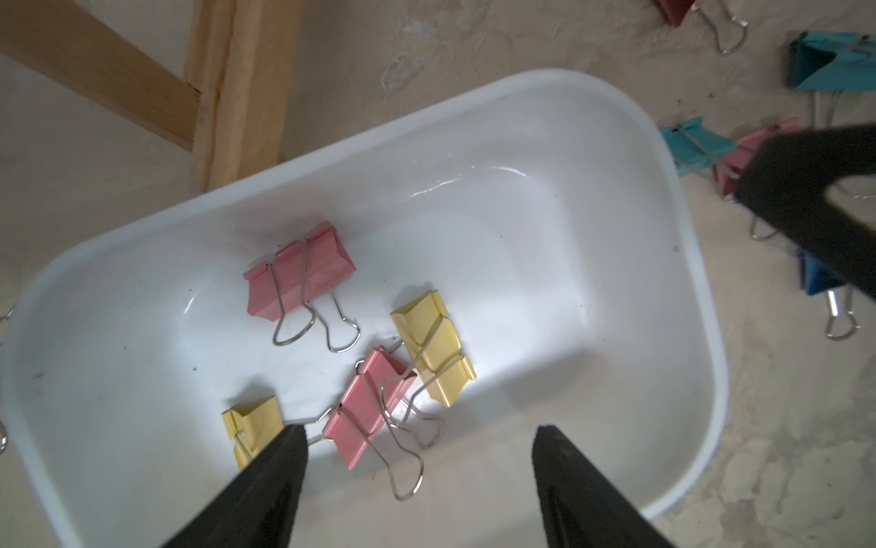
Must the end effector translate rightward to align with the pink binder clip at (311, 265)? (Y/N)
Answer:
N.
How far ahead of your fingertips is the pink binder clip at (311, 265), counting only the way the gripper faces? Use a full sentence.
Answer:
Along the tool axis, the pink binder clip at (311, 265) sits beyond the tool tip by 7.0 centimeters.
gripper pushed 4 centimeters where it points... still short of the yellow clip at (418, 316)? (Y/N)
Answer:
Y.
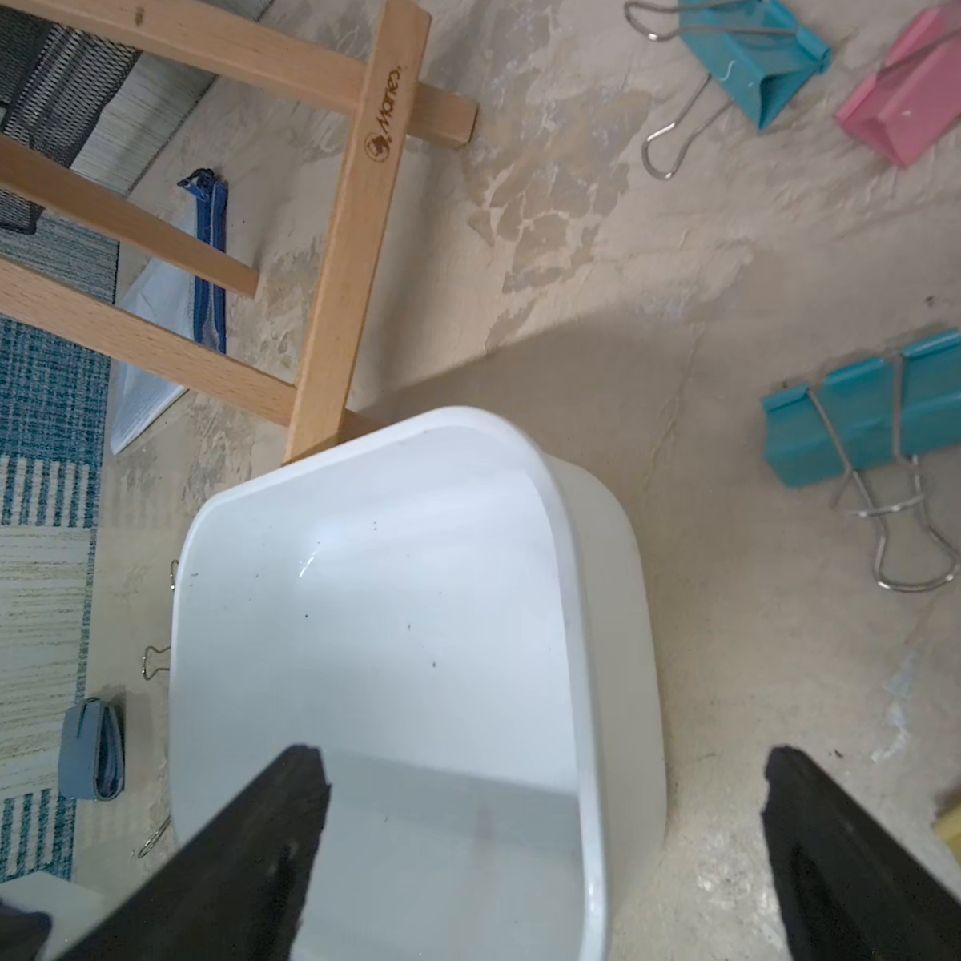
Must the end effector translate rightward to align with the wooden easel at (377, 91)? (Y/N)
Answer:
N.
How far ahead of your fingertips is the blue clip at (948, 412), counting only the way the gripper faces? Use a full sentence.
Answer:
Along the tool axis, the blue clip at (948, 412) sits beyond the tool tip by 6.1 centimeters.
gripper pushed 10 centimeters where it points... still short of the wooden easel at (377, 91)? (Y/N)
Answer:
Y.
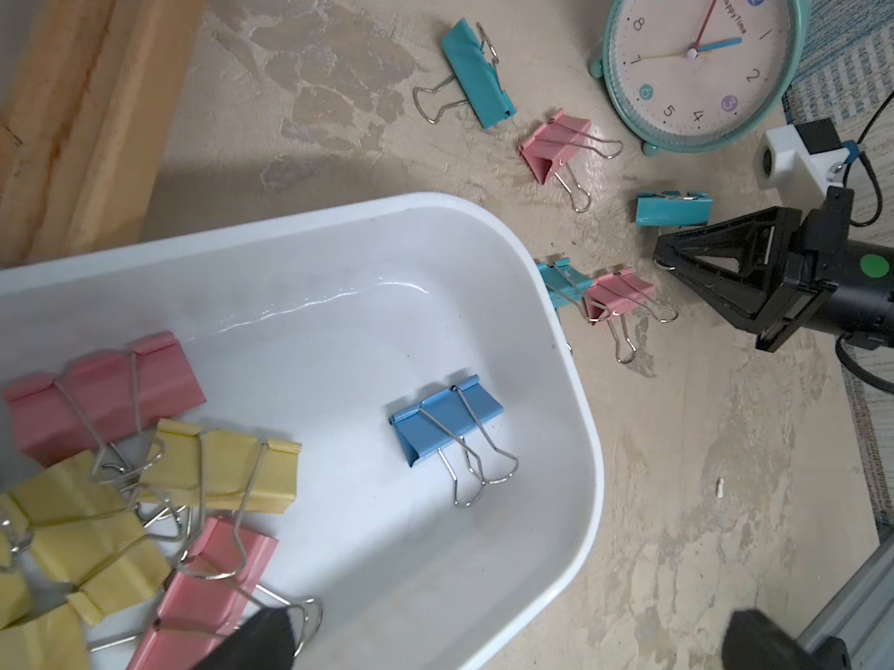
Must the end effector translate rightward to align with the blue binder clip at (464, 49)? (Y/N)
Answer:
N.
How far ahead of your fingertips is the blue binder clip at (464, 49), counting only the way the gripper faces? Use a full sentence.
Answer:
Along the tool axis, the blue binder clip at (464, 49) sits beyond the tool tip by 24.7 centimeters.
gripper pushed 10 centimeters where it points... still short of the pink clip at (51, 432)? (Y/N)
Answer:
N.
